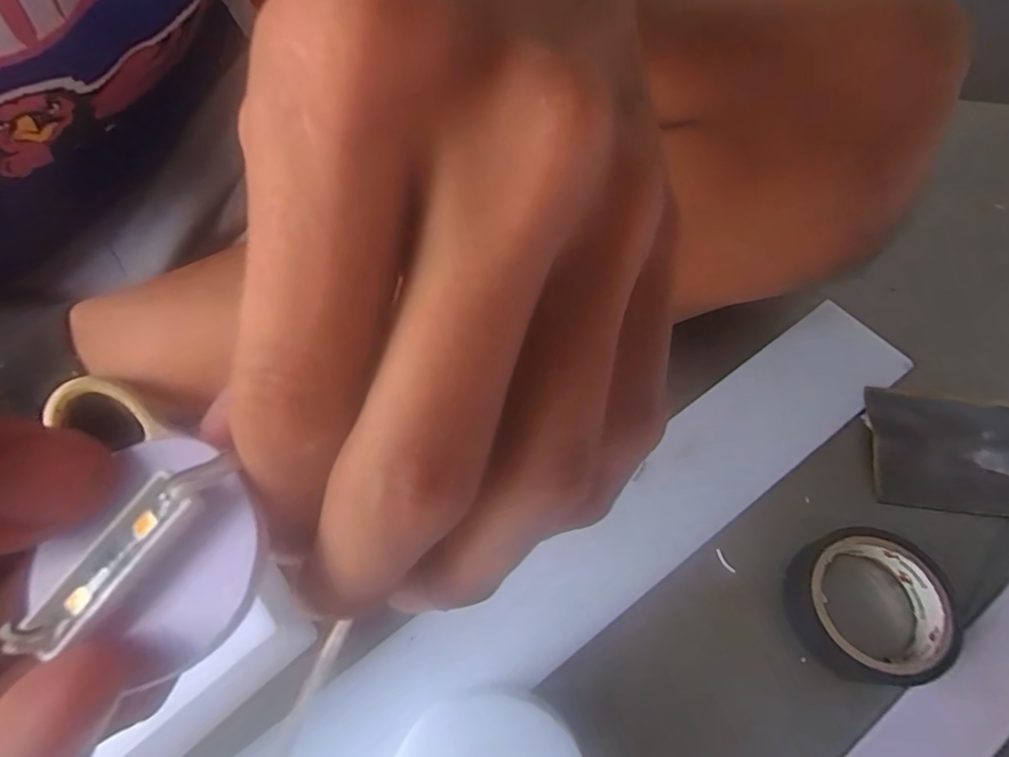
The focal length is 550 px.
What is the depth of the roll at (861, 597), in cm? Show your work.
Edge pixels: (785, 612), (956, 612)
Physical span ≈ 6.5 cm
Apparent span = 956 - 785 = 171 px
Depth = focal length × physical span / apparent span = 550 × 6.5 / 171 = 20.9 cm
